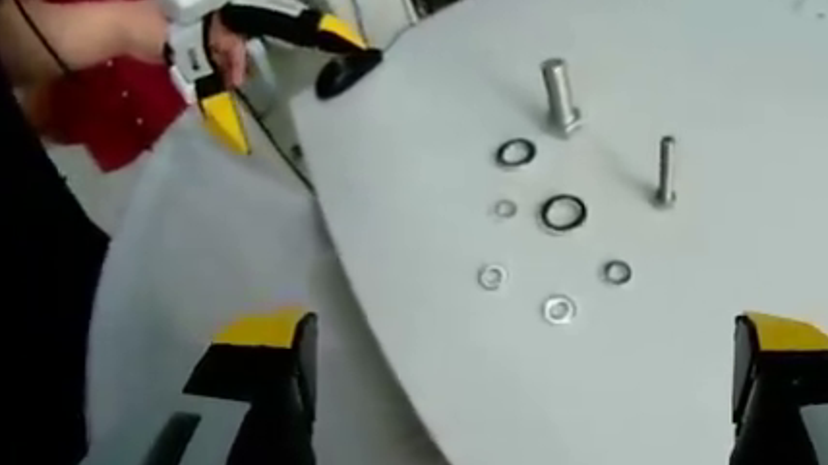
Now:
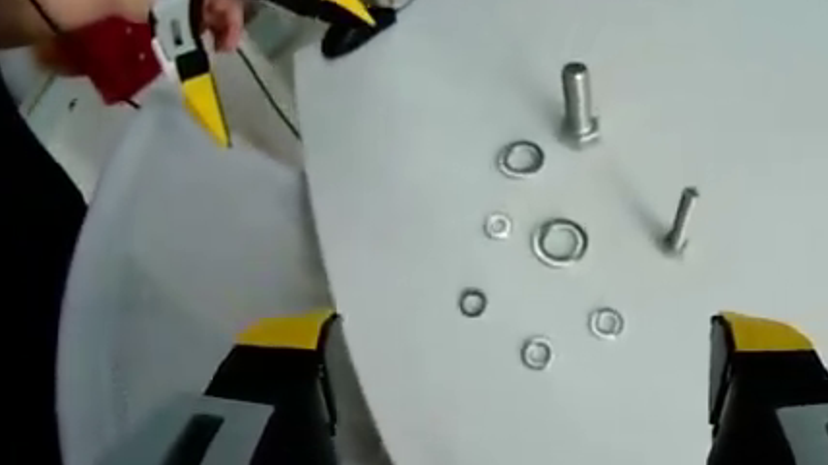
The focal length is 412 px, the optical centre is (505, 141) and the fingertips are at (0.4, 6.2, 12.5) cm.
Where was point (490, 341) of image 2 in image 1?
[510, 308]
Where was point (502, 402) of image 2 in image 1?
[529, 360]
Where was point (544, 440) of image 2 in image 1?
[575, 388]
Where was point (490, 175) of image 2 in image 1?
[490, 170]
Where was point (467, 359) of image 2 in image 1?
[492, 327]
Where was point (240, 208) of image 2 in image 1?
[261, 228]
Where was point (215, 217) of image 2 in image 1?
[238, 235]
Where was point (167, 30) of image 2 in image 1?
[184, 57]
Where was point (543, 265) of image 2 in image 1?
[549, 236]
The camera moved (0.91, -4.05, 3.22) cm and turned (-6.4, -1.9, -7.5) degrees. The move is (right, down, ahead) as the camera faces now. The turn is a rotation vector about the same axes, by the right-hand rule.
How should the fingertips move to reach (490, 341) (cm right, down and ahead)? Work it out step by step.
Match in image 1: (510, 308)
Lens distortion: too large to triangulate
Depth by eye ≈ 22.0 cm
Right of the camera ≈ -0.9 cm
Down from the camera ≈ 11.7 cm
Offset = (right, down, depth) − fingertips = (-0.9, 11.7, 22.0) − (0.4, 6.2, 12.5) = (-1.3, 5.5, 9.5) cm
Between the fingers? no
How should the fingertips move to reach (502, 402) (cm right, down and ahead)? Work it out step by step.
Match in image 1: (529, 360)
Lens distortion: too large to triangulate
Depth by eye ≈ 19.4 cm
Right of the camera ≈ -0.2 cm
Down from the camera ≈ 14.3 cm
Offset = (right, down, depth) − fingertips = (-0.2, 14.3, 19.4) − (0.4, 6.2, 12.5) = (-0.6, 8.1, 6.9) cm
Between the fingers? no
